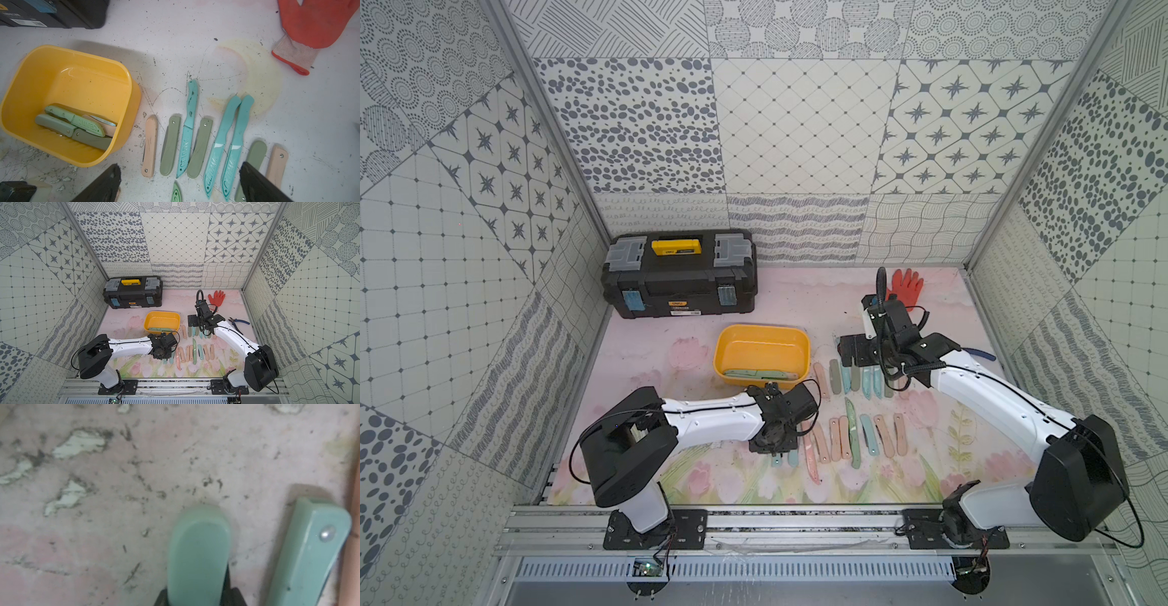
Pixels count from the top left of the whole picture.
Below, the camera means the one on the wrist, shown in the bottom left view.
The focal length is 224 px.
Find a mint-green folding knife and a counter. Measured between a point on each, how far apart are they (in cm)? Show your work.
Mint-green folding knife: at (199, 540), depth ~ 8.2 cm
Counter: at (58, 454), depth ~ 7.6 cm
Offset in the image plane ~ 5.6 cm
Depth offset = 8.2 - 7.6 = 0.6 cm
Distance = sqrt(offset in the image plane**2 + depth offset**2) = sqrt(5.6**2 + 0.6**2) = 5.6 cm
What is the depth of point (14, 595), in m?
0.089
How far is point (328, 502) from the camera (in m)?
0.086
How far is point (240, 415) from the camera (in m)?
0.077
